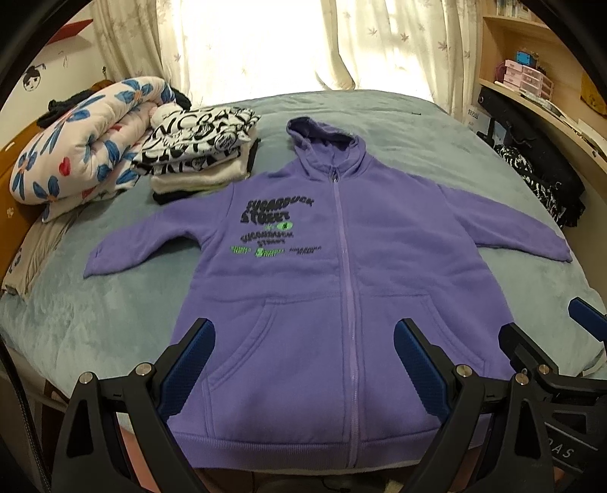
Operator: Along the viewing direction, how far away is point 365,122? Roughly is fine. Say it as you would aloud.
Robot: seventy-one centimetres
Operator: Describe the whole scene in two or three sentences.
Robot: A purple zip-up hoodie with printed lettering on the chest is spread flat on a bed with a grey-green cover. A bundled patterned quilt and a stack of folded fabrics sit on the left side of the bed, and light curtains hang at the back. Wooden shelves holding various items are on the right, and dark gripper parts show at the bottom of the view.
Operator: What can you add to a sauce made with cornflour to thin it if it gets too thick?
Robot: A little water or stock
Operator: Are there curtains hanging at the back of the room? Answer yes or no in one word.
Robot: Yes
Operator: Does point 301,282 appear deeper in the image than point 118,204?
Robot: no
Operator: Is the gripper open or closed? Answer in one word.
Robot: Open
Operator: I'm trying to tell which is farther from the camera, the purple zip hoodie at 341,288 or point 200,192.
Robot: point 200,192
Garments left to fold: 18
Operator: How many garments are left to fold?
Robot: There are 18 garments left to fold.
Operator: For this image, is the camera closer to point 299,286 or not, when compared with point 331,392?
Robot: no
